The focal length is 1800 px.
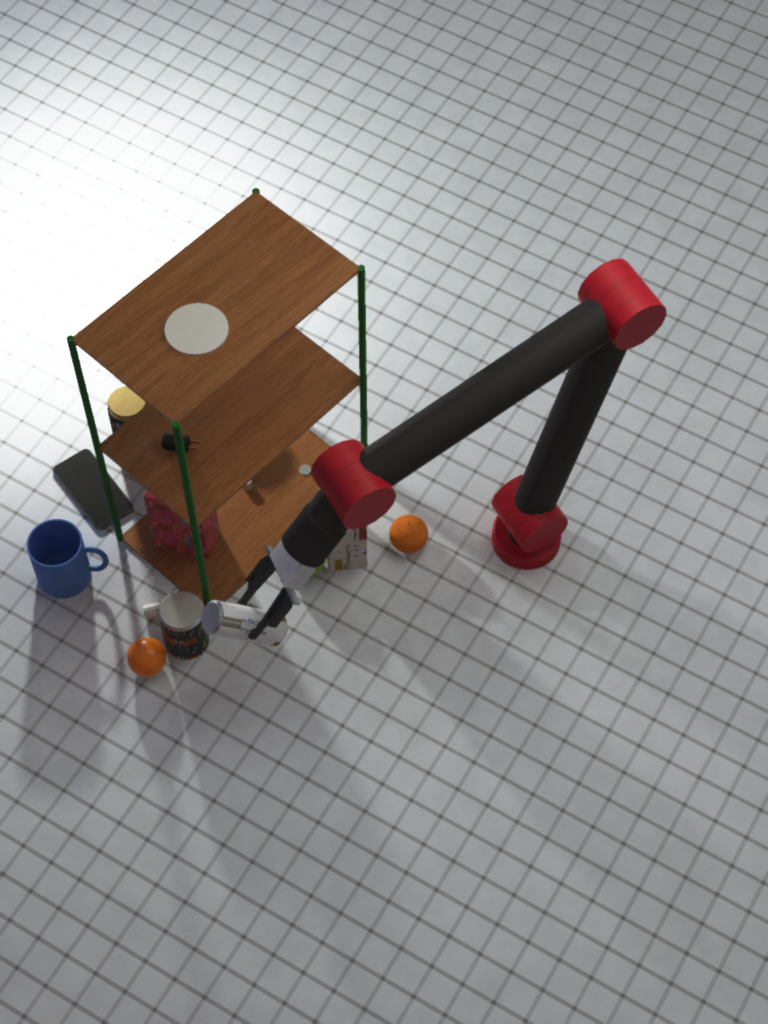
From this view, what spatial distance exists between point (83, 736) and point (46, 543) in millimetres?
343

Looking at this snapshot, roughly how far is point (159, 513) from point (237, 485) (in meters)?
0.222

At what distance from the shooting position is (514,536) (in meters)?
2.971

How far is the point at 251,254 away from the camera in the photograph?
8.725ft

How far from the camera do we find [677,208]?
3.448 metres

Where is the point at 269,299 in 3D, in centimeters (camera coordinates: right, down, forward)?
(-16.7, -30.9, 261.6)

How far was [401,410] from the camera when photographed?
320.6 cm

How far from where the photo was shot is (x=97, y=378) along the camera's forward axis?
3.242 meters

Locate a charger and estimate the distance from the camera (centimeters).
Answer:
(170, 442), 279.6 centimeters

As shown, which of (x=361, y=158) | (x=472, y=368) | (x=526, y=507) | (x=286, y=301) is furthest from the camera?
(x=361, y=158)

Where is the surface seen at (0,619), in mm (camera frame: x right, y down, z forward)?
(-637, 179, 2990)

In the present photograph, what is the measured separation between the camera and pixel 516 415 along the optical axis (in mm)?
3201

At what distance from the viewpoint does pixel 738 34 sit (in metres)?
3.687

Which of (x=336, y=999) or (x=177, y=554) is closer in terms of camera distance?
(x=336, y=999)

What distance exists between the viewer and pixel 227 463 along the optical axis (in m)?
2.805

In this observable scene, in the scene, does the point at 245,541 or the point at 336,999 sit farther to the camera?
the point at 245,541

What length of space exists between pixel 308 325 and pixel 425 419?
76.4 cm

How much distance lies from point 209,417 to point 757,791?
104.7cm

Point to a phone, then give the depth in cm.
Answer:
(90, 489), 311.1 cm
